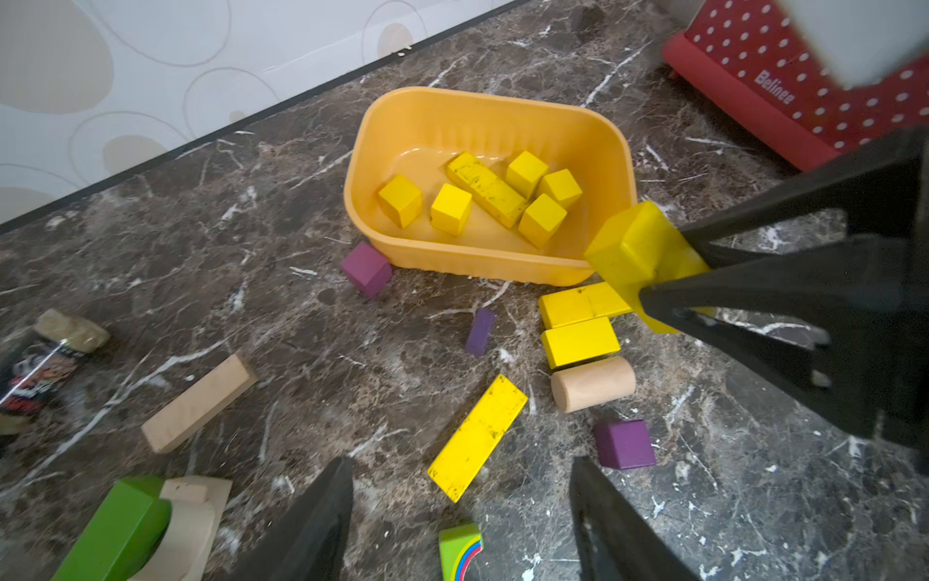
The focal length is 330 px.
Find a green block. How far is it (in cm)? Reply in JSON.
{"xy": [117, 541], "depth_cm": 20.1}
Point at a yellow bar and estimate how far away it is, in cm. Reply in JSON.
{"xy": [475, 438], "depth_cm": 24.9}
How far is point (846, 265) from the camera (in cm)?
9.0
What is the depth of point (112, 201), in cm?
32.2
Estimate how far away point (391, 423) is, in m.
0.263
